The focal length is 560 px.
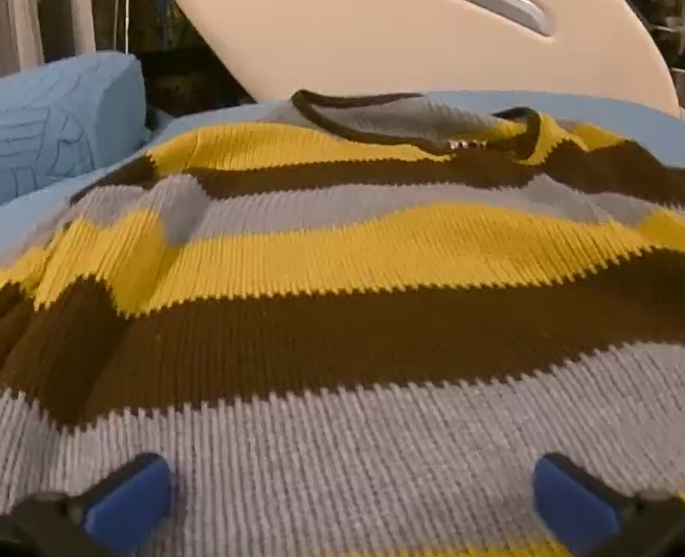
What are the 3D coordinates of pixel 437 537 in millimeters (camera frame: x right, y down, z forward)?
(24, 65, 129)

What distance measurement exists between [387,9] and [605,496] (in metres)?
0.901

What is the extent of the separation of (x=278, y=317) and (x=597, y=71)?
975 millimetres

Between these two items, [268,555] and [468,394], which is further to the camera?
[468,394]

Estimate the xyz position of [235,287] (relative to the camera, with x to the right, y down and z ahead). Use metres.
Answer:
(-0.047, 0.003, 0.242)

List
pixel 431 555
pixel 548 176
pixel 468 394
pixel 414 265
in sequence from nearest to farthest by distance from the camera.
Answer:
pixel 431 555
pixel 468 394
pixel 414 265
pixel 548 176

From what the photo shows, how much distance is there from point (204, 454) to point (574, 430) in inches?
4.44

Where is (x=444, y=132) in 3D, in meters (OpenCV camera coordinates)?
(0.086, -0.126, 0.464)

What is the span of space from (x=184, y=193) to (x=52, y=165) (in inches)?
13.51

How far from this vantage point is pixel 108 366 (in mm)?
196

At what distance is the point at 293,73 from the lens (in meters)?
0.882

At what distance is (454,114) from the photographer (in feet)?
1.520

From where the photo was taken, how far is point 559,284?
234 mm

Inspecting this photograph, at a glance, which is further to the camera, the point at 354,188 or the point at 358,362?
the point at 354,188

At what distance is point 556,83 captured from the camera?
0.942 metres

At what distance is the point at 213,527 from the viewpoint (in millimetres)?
133

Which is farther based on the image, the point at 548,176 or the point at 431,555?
the point at 548,176

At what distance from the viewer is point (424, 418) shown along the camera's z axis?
0.166 m

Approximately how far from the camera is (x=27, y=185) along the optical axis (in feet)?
1.841

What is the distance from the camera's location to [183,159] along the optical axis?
16.33 inches

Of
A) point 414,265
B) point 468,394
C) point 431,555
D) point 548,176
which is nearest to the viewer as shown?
point 431,555

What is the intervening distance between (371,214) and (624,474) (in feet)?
0.662

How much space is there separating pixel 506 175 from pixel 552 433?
25.3cm
